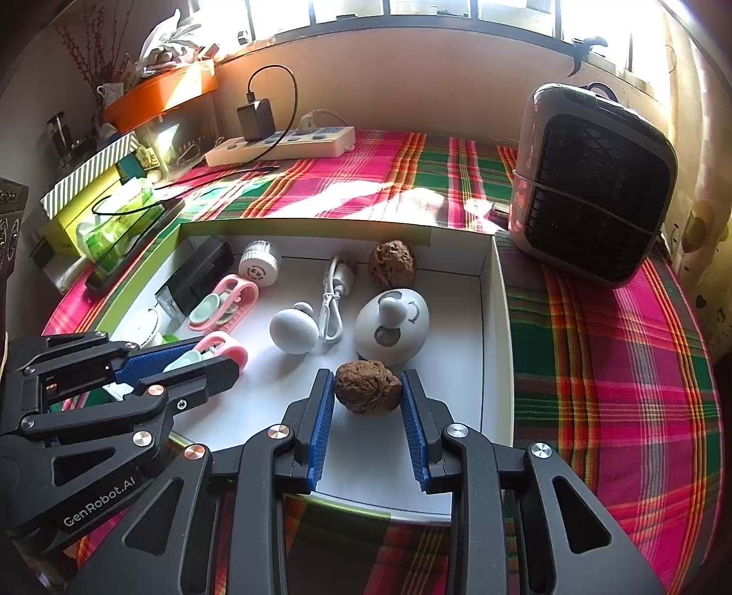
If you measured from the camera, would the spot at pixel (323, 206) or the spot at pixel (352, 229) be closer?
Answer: The spot at pixel (352, 229).
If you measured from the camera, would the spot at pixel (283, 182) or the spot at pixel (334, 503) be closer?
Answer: The spot at pixel (334, 503).
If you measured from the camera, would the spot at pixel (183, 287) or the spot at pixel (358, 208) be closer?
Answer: The spot at pixel (183, 287).
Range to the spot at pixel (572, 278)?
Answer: 0.169 meters.
